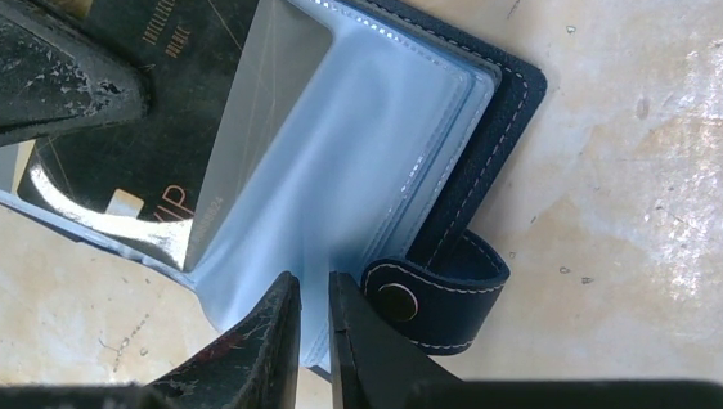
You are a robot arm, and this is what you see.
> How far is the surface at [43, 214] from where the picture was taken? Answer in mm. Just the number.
157
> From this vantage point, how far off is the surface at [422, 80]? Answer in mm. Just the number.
127
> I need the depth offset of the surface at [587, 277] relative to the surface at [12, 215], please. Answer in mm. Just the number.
-52
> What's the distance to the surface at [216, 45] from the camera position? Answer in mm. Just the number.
136
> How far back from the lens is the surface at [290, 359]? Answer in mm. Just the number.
117
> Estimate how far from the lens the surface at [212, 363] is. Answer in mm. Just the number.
84
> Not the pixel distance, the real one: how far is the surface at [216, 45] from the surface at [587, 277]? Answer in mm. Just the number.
107
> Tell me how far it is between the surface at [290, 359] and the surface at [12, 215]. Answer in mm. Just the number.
135
